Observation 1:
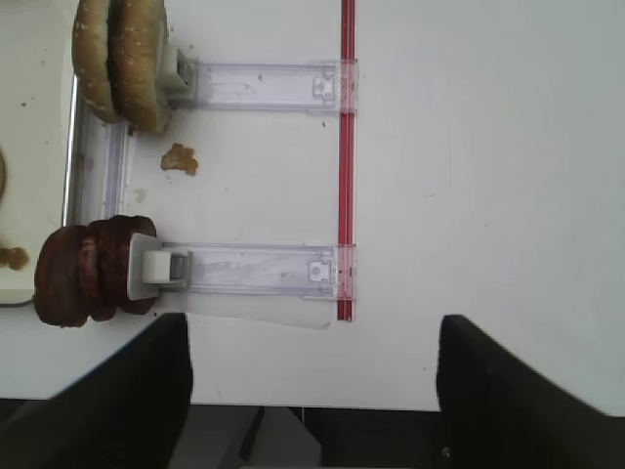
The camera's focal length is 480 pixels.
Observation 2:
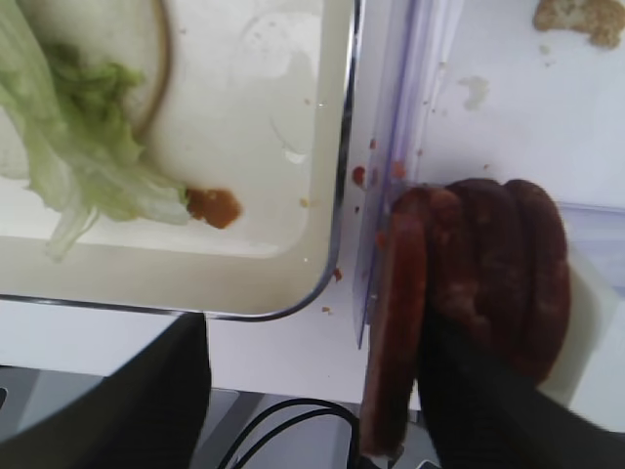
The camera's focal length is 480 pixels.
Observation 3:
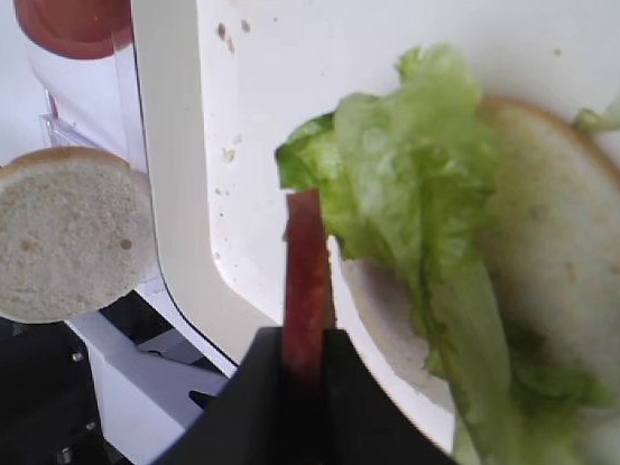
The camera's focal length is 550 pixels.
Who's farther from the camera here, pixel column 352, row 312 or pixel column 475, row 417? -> Measured from the camera, the farther of pixel column 352, row 312 and pixel column 475, row 417 is pixel column 352, row 312.
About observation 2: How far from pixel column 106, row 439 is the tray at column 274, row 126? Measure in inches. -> The distance separating the tray at column 274, row 126 and pixel column 106, row 439 is roughly 4.3 inches.
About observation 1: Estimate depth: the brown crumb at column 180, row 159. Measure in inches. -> The brown crumb at column 180, row 159 has a depth from the camera of 13.4 inches.
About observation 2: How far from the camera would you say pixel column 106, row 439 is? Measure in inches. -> Pixel column 106, row 439 sits 2.7 inches from the camera.
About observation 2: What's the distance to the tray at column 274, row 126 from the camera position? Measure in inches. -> Along the camera's viewing axis, the tray at column 274, row 126 is 6.1 inches out.
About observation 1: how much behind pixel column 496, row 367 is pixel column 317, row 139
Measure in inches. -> The distance from the camera to pixel column 317, row 139 minus the distance to pixel column 496, row 367 comes out to 9.9 inches.
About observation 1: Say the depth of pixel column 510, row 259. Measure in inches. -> In camera coordinates, pixel column 510, row 259 has a depth of 13.1 inches.
